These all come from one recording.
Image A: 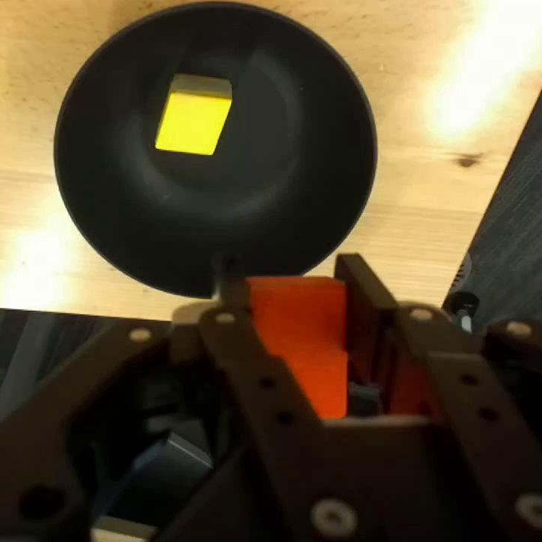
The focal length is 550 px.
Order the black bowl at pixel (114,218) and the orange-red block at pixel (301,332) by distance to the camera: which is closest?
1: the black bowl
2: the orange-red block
2
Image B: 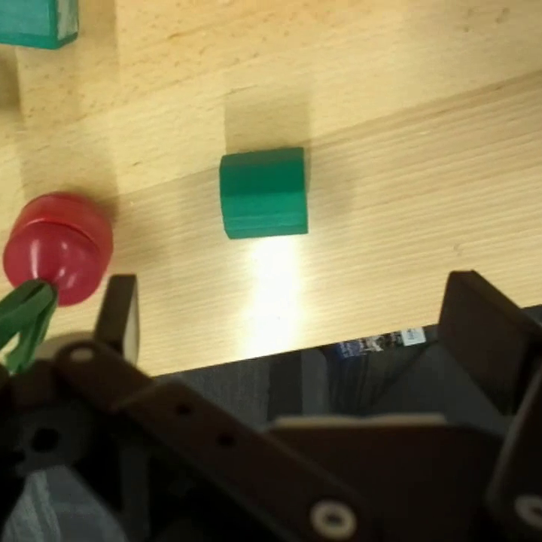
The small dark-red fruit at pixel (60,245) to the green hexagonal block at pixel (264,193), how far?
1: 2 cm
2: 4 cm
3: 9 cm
3
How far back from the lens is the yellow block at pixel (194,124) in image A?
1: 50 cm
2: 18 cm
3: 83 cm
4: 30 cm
4
